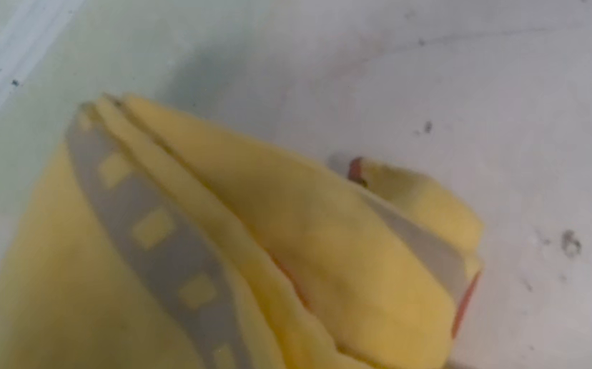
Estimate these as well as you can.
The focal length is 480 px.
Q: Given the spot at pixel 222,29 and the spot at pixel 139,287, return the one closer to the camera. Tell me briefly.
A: Going with the spot at pixel 139,287.
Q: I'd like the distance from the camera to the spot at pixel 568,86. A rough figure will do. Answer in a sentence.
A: It's 97 millimetres away.
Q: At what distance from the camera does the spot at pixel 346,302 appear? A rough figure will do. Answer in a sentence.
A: That's 82 millimetres.
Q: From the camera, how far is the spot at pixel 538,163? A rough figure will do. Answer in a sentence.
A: Its depth is about 96 millimetres.
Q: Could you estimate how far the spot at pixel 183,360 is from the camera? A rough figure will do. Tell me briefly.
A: Roughly 84 millimetres from the viewpoint.
